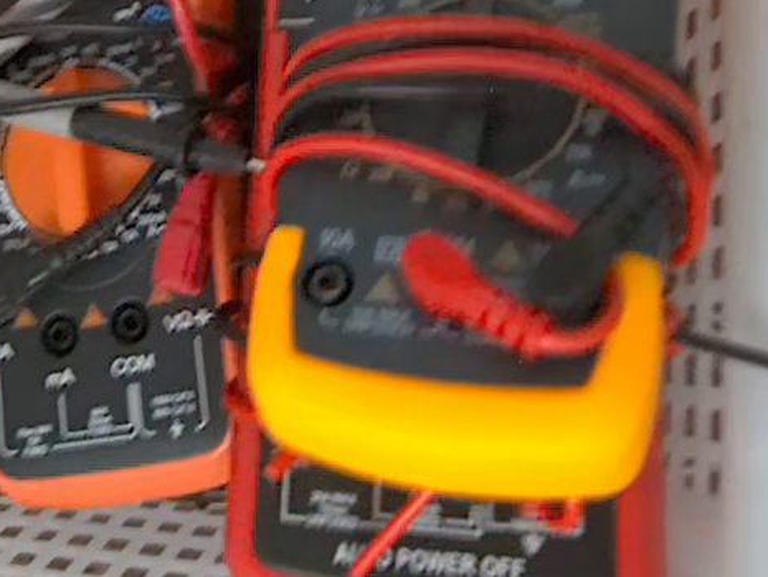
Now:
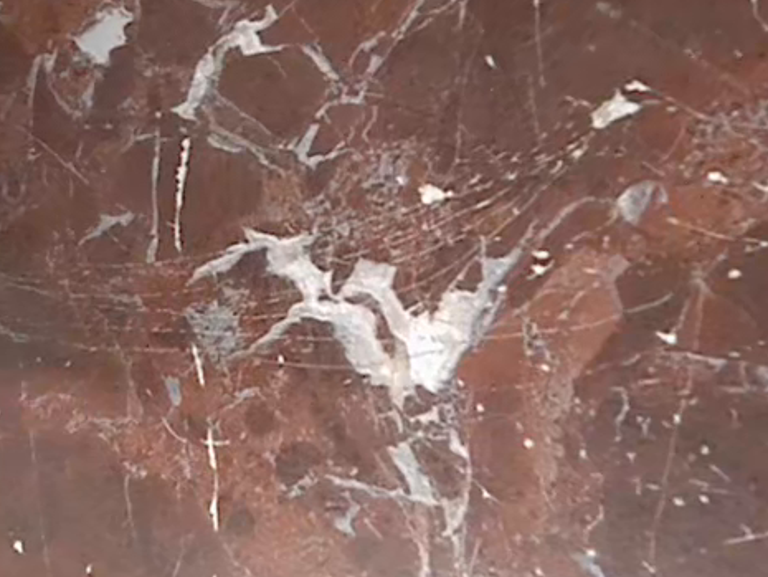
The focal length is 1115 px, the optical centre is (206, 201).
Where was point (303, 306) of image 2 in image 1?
out of view
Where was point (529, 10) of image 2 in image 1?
out of view
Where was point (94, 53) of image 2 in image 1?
out of view
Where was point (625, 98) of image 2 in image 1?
out of view
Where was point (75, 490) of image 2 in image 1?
out of view
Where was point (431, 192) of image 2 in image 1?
out of view
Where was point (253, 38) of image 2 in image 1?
out of view
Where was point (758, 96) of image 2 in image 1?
out of view
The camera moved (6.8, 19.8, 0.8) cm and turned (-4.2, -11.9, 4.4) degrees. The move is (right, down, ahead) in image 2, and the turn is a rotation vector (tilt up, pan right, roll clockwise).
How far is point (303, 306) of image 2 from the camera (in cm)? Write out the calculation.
Same point in image 1: out of view, so can't triangulate
Depth by eye ≈ 32.1 cm
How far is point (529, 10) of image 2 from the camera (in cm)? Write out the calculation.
Same point in image 1: out of view, so can't triangulate
Depth by eye ≈ 29.4 cm
